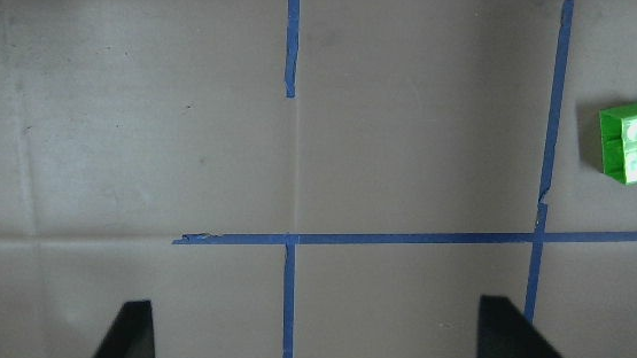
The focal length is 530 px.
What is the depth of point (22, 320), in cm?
52.7
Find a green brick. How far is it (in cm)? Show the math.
Position in the image: (620, 144)
Opposite edges: (618, 106), (618, 180)
Size in the image = 180 − 106 = 74 px
Actual size ≈ 6.7 cm
Depth = focal length × actual size ÷ size in the image = 530 × 6.7 ÷ 74 = 48.0 cm
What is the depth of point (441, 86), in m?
0.477
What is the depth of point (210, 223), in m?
0.505
